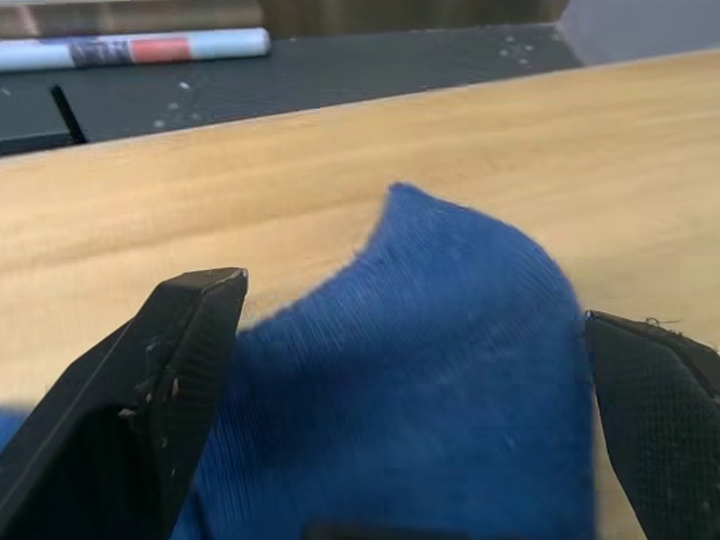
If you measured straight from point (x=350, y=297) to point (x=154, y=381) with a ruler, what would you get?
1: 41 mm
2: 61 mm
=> 2
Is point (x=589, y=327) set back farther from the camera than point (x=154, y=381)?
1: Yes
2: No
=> 1
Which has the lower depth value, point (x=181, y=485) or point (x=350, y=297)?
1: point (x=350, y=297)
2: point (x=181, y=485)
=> 2
